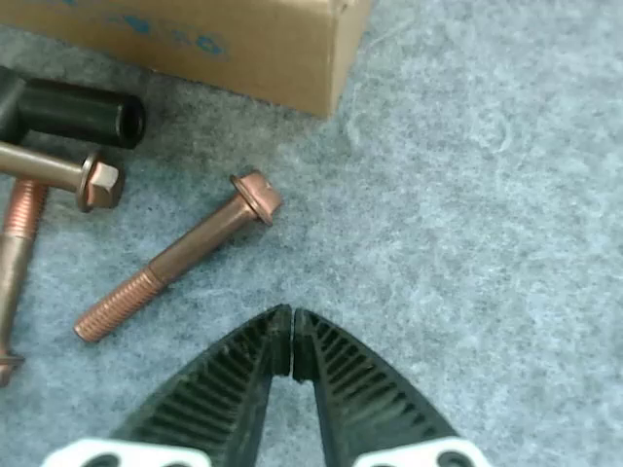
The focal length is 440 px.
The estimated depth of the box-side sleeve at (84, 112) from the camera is 14.3 centimetres.
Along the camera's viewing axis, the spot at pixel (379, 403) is 8.9 centimetres out.
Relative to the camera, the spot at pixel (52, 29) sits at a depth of 16.3 centimetres.
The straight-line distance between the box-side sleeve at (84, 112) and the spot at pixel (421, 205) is 11.5 centimetres.
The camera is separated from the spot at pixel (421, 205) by 15.0 centimetres.
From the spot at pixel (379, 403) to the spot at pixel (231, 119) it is 11.1 centimetres.
